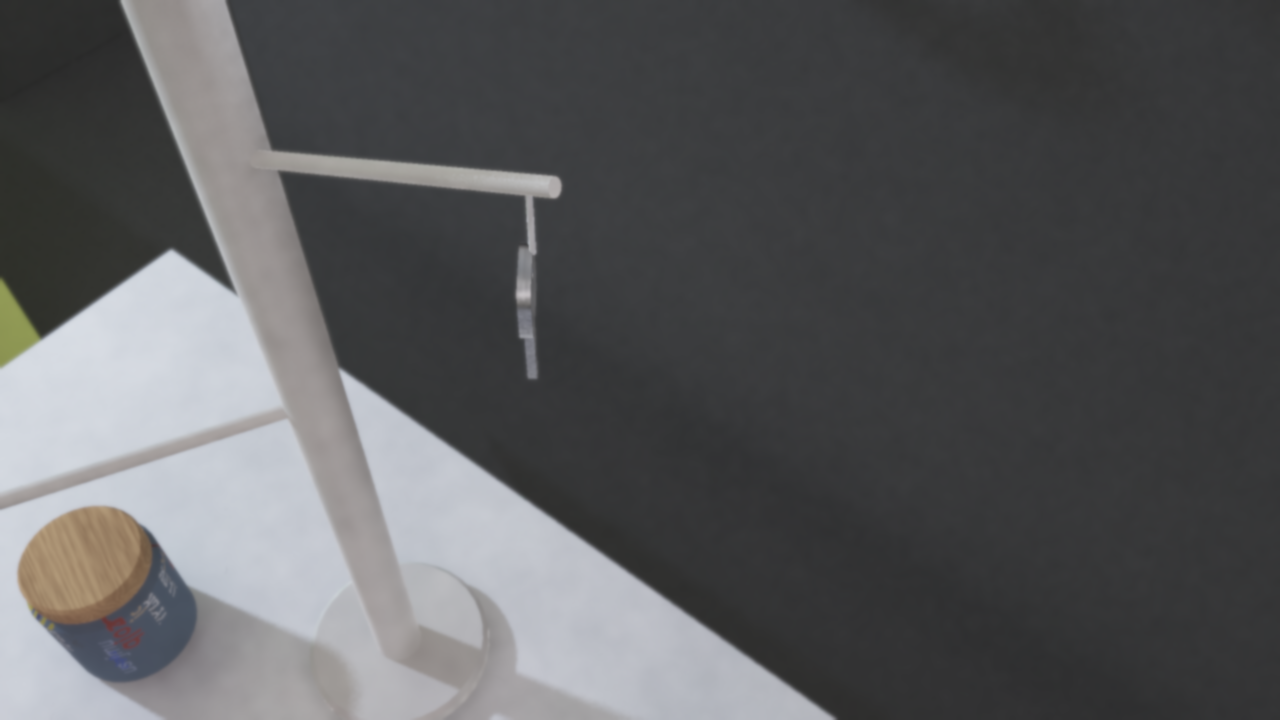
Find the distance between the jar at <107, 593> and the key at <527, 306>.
approximately 39.6 cm
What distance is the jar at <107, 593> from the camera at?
approximately 56.9 cm
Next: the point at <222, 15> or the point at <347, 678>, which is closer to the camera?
the point at <222, 15>
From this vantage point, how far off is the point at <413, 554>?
approximately 69.2 cm
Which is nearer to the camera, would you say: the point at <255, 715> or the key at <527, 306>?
the key at <527, 306>
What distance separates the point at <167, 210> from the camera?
approximately 205.3 cm
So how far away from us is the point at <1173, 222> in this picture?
approximately 43.0 cm
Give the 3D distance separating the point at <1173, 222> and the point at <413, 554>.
approximately 47.6 cm
